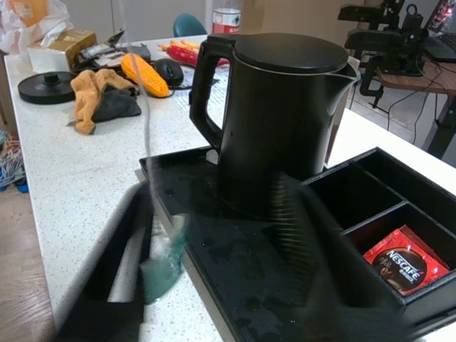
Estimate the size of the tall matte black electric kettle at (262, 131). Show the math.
True size ≈ 23.3 cm
Edge pixels: (242, 212), (287, 33)
Apparent size = √((287 - 242)² + (212 - 33)²) = 185 px
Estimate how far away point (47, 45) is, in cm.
85.1
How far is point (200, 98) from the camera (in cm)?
54.4
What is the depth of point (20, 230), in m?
1.785
